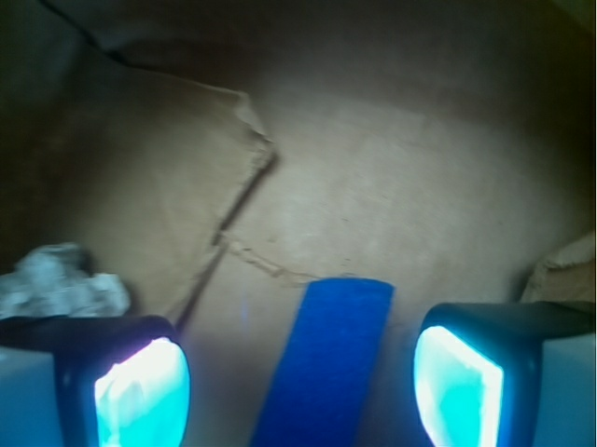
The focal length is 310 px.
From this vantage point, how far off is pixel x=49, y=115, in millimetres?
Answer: 130
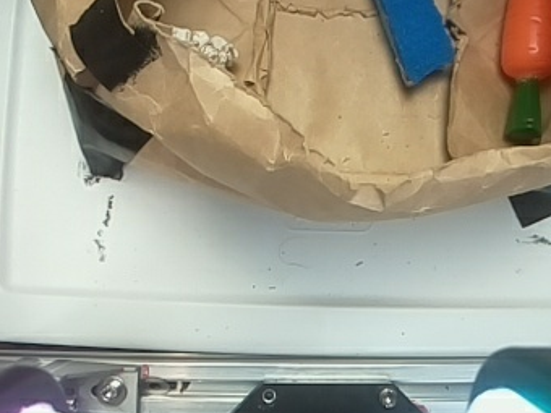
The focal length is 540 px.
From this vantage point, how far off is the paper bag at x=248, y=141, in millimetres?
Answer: 173
